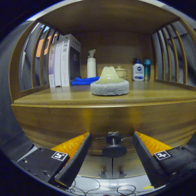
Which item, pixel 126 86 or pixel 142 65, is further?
pixel 142 65

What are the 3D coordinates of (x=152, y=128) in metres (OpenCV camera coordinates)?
(0.091, 0.061, 0.121)

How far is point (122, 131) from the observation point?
128mm

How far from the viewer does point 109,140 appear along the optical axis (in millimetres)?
121

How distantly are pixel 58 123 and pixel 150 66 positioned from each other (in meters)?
0.516

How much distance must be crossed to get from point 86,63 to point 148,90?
0.384 m

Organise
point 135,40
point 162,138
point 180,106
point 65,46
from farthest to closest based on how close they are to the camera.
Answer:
1. point 135,40
2. point 65,46
3. point 162,138
4. point 180,106

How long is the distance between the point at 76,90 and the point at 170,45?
0.425m

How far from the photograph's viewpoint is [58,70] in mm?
316

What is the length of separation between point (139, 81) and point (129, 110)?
32.4cm

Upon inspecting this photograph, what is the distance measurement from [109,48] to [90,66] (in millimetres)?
159

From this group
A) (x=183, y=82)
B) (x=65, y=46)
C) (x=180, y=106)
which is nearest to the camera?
(x=180, y=106)

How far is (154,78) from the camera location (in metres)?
0.405

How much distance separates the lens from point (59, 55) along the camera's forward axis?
11.57 inches

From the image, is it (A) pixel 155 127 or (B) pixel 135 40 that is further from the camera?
(B) pixel 135 40

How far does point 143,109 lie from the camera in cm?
11.2

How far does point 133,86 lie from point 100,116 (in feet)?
0.542

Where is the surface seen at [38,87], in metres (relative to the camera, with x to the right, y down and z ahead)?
(-0.232, -0.047, 0.277)

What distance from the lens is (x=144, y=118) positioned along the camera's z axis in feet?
0.383

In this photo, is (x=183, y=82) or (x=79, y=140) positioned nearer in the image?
(x=79, y=140)

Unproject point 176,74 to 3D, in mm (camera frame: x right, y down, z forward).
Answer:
(298, -113, 223)

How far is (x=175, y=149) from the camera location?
0.154 feet

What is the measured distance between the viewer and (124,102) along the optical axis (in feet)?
0.392
